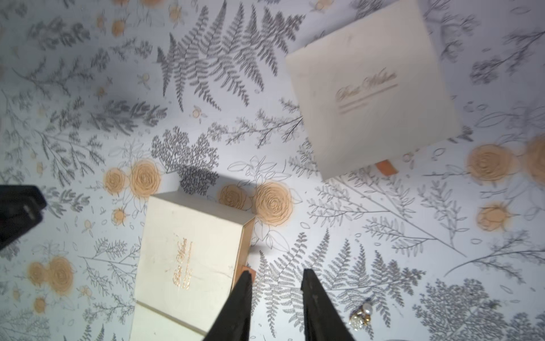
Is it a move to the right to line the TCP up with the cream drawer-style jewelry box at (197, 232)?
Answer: no
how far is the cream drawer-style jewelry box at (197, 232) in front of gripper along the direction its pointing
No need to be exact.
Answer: about 6 cm
